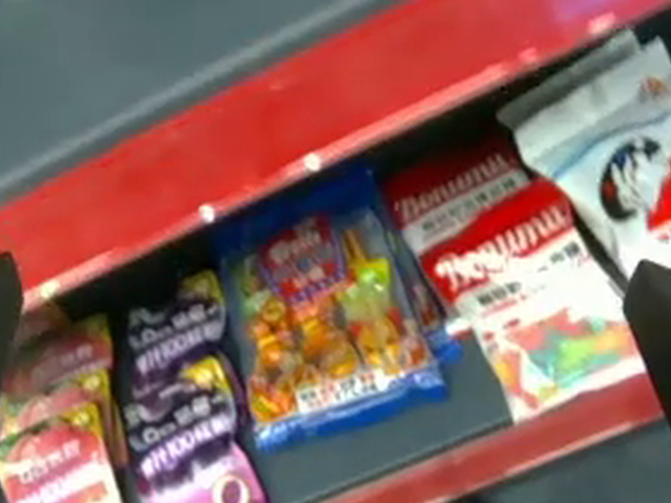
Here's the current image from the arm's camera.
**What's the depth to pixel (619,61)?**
69.8 centimetres or so.

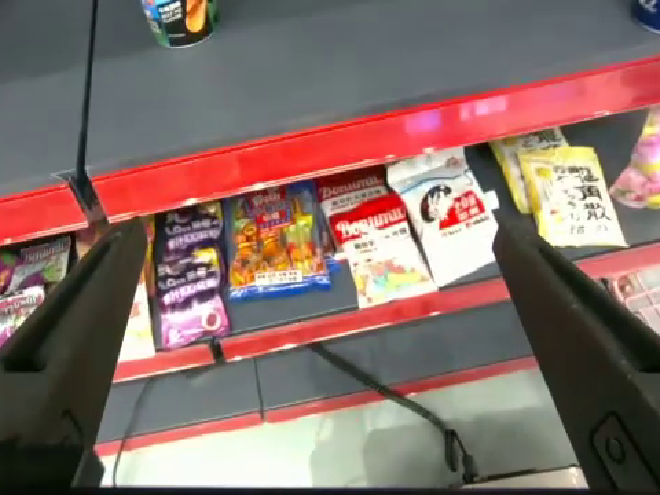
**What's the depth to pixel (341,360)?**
105.2 centimetres or so.

